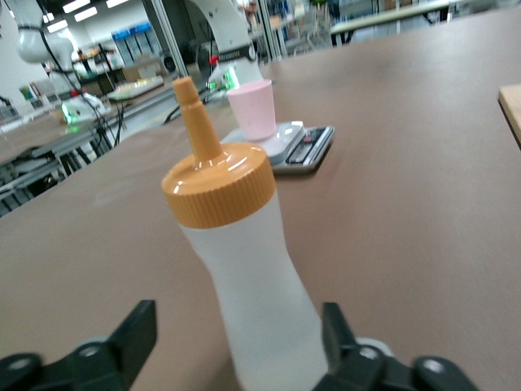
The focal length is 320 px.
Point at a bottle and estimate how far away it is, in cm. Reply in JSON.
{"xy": [220, 191], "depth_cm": 12.7}
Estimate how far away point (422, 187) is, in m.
0.364
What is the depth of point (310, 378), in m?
0.195
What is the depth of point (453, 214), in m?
0.313
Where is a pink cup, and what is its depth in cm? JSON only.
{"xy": [252, 103], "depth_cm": 48.7}
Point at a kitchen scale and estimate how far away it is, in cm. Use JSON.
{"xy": [297, 147], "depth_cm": 50.3}
